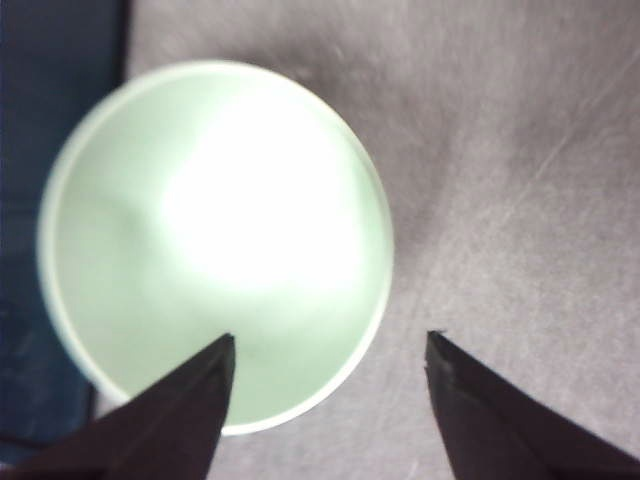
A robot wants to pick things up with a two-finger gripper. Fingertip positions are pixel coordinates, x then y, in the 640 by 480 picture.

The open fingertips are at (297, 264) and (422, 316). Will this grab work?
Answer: Yes

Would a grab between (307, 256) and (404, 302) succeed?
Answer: Yes

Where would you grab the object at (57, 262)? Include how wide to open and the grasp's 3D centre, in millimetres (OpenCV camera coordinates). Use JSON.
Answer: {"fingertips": [[212, 60], [231, 177]], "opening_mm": 51, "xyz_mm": [-47, -52, 199]}

